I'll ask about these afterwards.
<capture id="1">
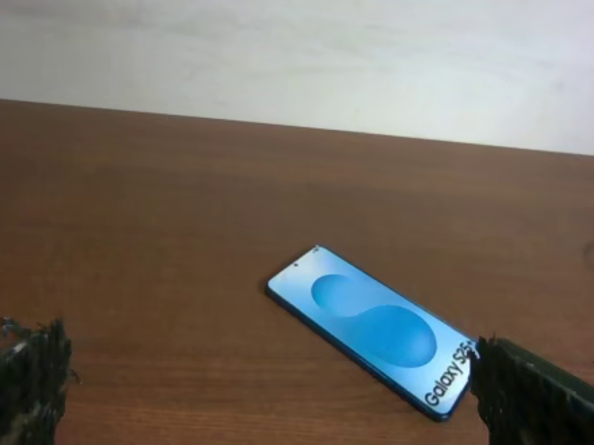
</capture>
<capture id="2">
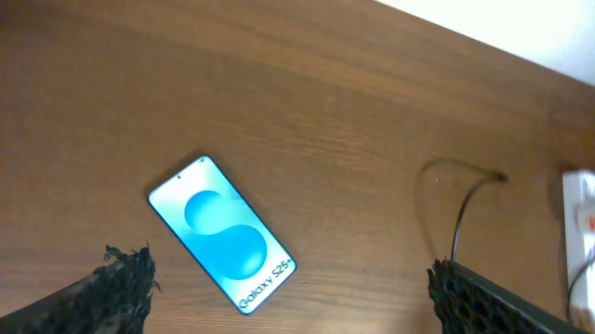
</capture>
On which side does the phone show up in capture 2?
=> Left.
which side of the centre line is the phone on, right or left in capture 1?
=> Right.
